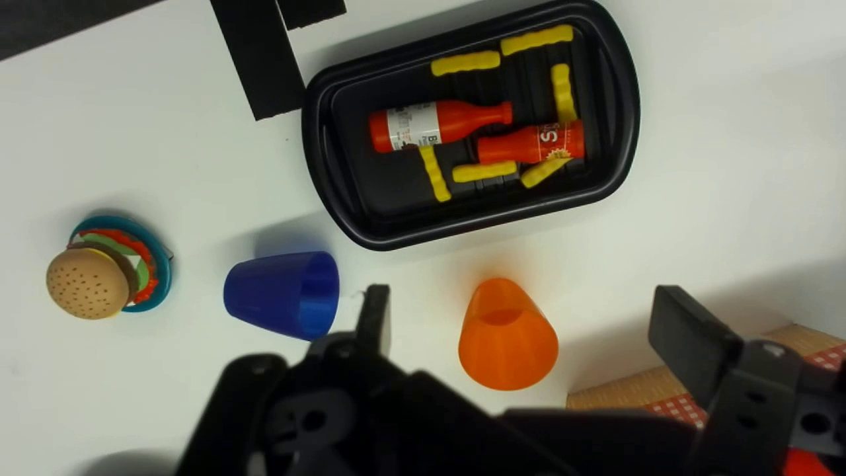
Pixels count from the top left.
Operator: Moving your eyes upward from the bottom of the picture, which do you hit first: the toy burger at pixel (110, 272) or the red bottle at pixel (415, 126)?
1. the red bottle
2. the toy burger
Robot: 2
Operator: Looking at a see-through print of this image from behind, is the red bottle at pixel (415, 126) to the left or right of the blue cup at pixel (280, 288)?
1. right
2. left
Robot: 2
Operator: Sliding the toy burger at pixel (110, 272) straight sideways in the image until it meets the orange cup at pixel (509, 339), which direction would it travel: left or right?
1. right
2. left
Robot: 1
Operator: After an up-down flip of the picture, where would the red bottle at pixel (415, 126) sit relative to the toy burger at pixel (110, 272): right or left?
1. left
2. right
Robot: 2
